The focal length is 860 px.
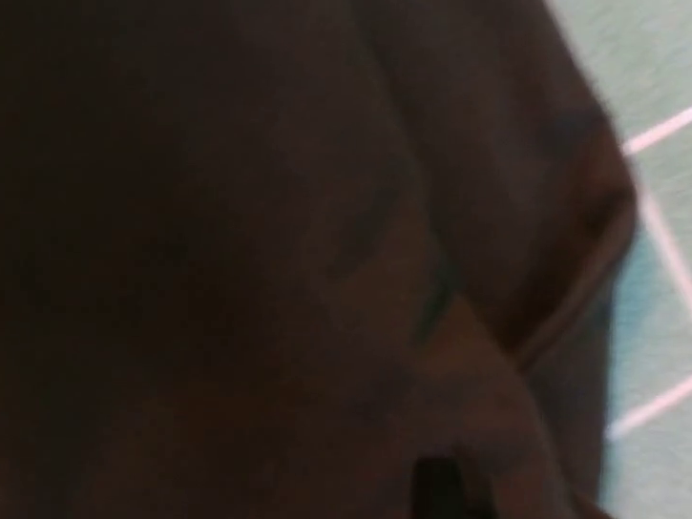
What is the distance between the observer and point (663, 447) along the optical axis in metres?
0.164

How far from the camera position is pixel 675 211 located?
168mm

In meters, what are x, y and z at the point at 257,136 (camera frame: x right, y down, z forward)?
(-0.015, -0.021, 0.146)

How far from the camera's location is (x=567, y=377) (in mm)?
157

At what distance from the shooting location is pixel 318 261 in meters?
0.147

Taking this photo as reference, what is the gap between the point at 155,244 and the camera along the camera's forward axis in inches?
5.70

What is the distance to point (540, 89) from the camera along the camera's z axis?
0.519 feet

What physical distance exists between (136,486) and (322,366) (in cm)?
3.6

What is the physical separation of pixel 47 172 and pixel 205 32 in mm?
35

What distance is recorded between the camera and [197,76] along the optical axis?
5.73 inches

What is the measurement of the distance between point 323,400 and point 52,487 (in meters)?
0.046

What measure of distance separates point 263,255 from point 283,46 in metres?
0.035

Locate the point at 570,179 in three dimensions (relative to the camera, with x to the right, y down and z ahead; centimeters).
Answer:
(4.1, -1.4, 15.8)

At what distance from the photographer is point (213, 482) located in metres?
0.143

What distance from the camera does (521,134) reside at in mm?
158

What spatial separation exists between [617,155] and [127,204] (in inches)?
3.45

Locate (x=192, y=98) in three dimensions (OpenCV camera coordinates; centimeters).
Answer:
(-2.6, -2.7, 14.5)

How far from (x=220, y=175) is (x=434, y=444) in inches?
2.29
